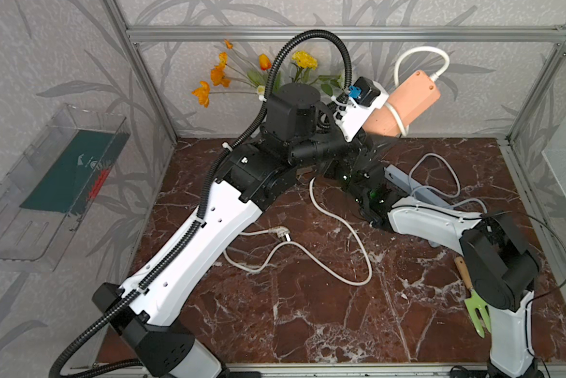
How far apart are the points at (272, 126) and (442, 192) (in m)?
0.73
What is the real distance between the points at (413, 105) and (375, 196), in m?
0.24
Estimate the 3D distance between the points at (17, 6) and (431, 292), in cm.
105.3
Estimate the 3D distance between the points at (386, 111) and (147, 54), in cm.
79.4
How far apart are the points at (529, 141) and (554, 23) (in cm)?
38.6
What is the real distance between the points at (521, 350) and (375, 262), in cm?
39.8
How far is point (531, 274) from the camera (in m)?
0.54
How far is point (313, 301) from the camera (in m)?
0.88
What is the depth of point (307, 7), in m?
0.93
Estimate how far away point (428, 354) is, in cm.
80.1
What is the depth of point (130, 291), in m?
0.41
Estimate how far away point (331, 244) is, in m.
0.97
